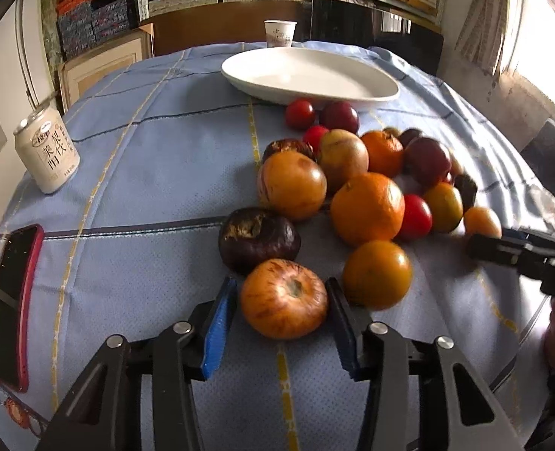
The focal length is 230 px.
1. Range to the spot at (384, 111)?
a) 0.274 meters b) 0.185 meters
a
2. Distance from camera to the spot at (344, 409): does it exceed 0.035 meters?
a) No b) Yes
b
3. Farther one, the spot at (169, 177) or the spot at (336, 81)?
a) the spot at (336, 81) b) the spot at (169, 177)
a
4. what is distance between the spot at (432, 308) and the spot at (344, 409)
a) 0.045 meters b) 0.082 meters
b
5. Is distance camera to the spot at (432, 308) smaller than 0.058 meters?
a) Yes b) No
b
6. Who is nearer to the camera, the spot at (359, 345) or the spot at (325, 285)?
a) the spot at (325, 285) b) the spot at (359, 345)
b
